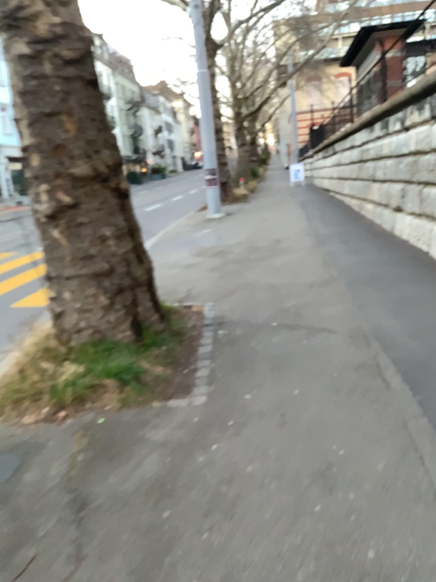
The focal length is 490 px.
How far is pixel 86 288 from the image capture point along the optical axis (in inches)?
151

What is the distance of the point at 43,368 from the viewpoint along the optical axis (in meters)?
3.69

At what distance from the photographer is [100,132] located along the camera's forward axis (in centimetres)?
384

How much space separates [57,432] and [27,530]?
85 cm

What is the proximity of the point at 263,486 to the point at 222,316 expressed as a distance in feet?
8.59

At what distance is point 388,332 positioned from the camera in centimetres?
400

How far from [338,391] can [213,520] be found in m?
1.33

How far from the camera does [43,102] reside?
355 cm

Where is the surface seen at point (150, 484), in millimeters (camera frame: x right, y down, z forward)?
(-335, 994, 2439)

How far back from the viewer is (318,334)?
4.12 m

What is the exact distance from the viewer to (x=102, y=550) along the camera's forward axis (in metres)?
2.05

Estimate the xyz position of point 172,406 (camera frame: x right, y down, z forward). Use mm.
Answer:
(-292, 805, 3221)

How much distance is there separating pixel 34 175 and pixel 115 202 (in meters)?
0.66

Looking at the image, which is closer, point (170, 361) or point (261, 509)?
point (261, 509)

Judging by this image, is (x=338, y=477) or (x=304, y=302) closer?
(x=338, y=477)

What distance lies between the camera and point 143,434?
292cm

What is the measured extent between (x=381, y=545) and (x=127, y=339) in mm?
2590

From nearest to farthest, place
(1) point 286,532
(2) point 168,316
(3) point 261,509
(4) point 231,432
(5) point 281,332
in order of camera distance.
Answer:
1. (1) point 286,532
2. (3) point 261,509
3. (4) point 231,432
4. (5) point 281,332
5. (2) point 168,316

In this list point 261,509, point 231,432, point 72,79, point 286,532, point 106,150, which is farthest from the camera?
point 106,150

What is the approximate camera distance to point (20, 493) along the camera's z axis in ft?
8.17

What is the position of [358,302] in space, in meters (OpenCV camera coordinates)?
(1.38, 0.17, 4.77)

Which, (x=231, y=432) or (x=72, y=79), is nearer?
(x=231, y=432)

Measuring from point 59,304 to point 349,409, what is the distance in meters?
2.33
